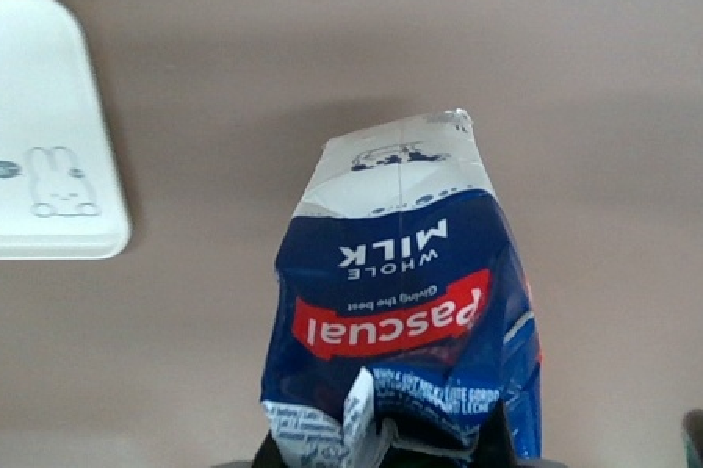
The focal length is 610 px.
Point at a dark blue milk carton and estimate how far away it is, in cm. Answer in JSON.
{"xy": [406, 334], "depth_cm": 13.2}
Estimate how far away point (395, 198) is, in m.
0.172
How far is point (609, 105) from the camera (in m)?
0.452
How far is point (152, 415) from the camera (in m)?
0.613
